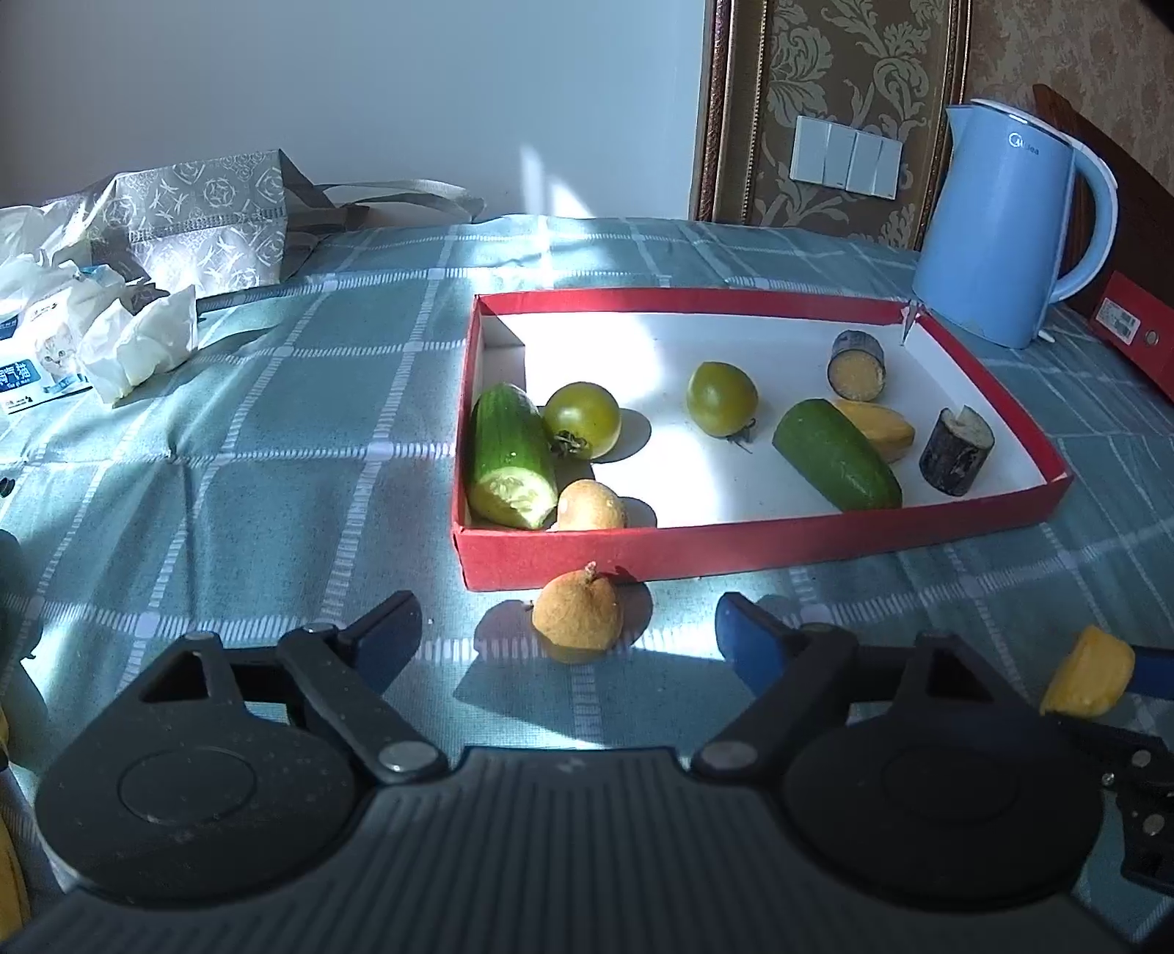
> Under the rule 'ignore the small brown fruit at (577,607) unless it is the nearer of it and the blue kettle to the lens', is the small brown fruit at (577,607) ignored?
No
> In a 1x2 grid whose cells are indexed by decreasing x, which cell contains the whole cucumber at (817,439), column 0 or column 1?
Column 0
> Does hugging the right side of the frame give less or more clearance from the blue kettle than hugging the left side?
Less
> Which would a tape measure from the camera show a smaller reading for, the blue kettle or the small brown fruit at (577,607)?
The small brown fruit
> Seen from the camera, does reaching the whole cucumber from its left put the hand between the small brown fruit at (577,607) and the whole cucumber?
Yes
> Cutting a strip off one side of this photo to lose the small brown fruit at (577,607) but keep the blue kettle, which side should I cut, left or right?
Left
